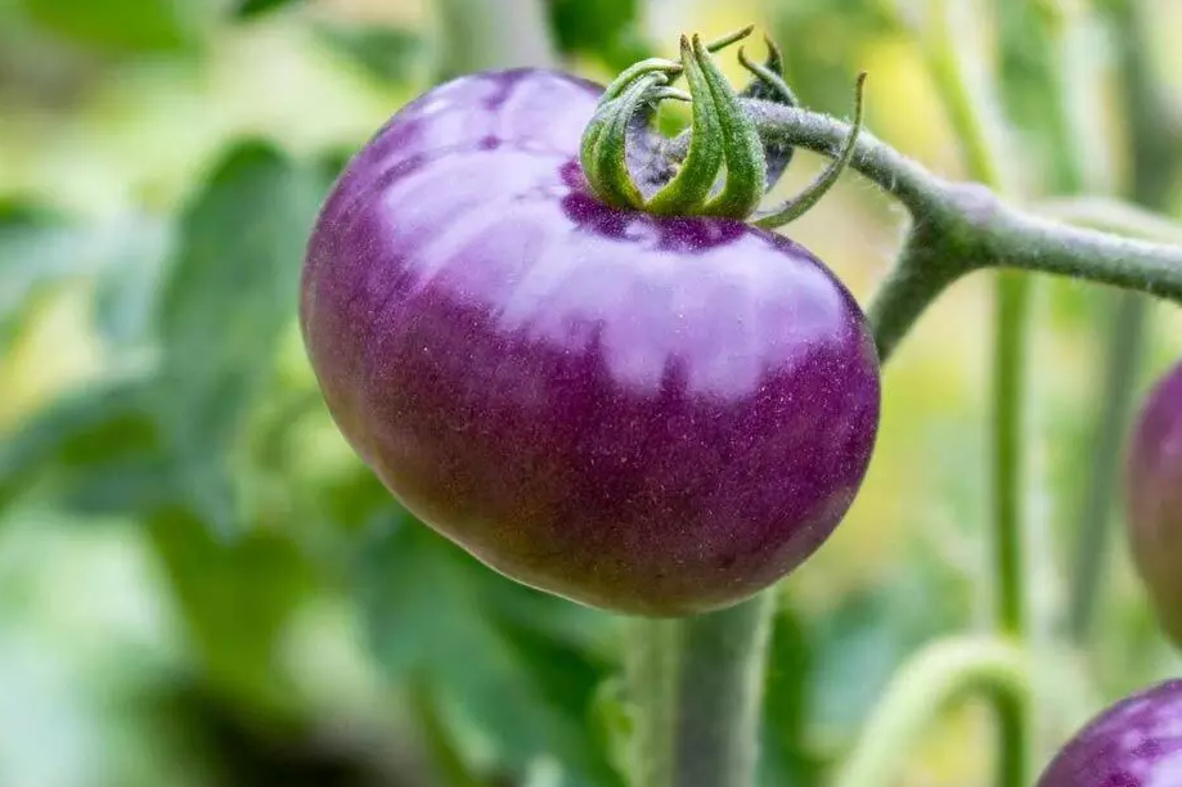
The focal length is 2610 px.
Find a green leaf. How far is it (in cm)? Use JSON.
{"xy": [229, 314], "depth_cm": 43.1}
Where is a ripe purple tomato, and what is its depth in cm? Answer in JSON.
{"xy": [583, 360], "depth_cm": 29.5}
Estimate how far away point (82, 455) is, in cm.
50.1
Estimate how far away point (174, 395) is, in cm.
43.2
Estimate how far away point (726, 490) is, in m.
0.299
